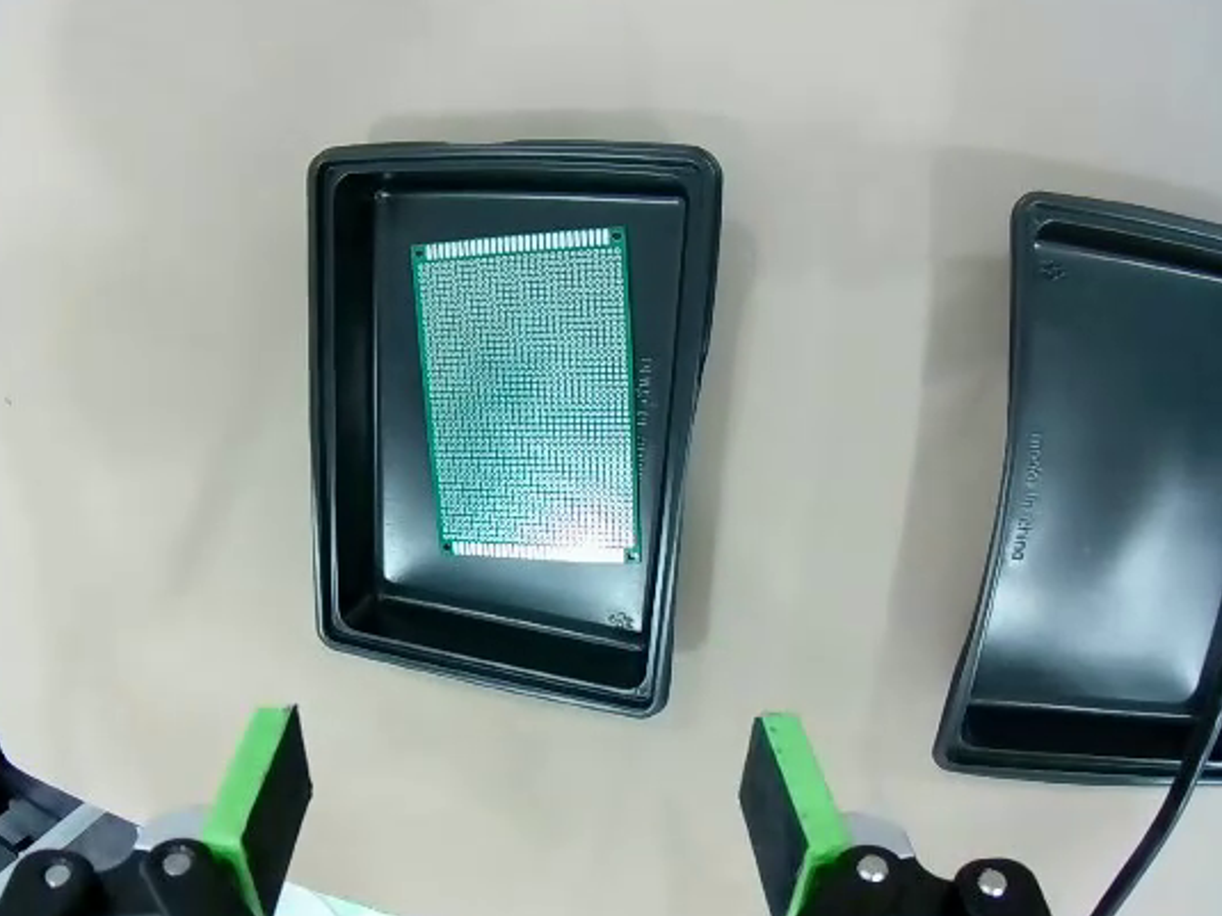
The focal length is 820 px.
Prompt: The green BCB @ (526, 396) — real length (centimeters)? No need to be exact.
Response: 12 centimeters.

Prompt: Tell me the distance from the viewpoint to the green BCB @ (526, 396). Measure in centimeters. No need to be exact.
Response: 29 centimeters.

